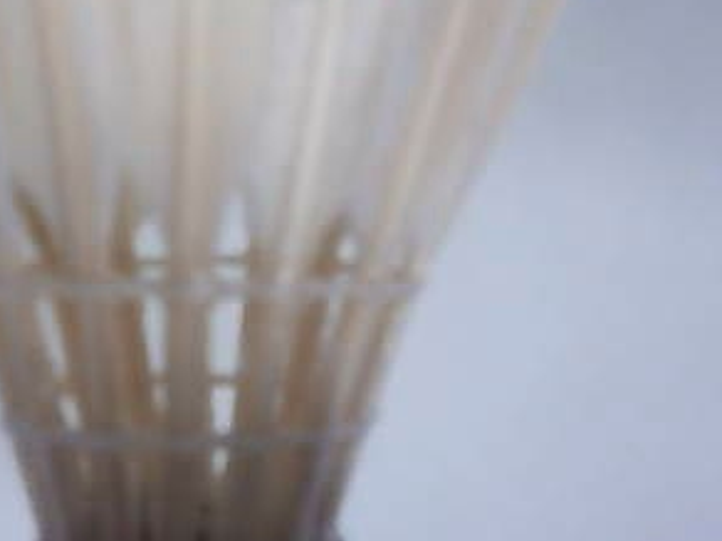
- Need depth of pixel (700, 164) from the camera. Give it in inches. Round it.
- Around 6 inches.
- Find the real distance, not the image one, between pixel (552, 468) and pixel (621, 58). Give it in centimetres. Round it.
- Around 6 centimetres.
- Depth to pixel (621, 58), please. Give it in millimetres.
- Around 154 millimetres.
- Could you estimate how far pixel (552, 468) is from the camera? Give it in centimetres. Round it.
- Around 17 centimetres.
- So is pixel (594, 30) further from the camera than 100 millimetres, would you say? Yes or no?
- Yes.
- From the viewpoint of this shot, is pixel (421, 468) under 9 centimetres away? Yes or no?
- No.
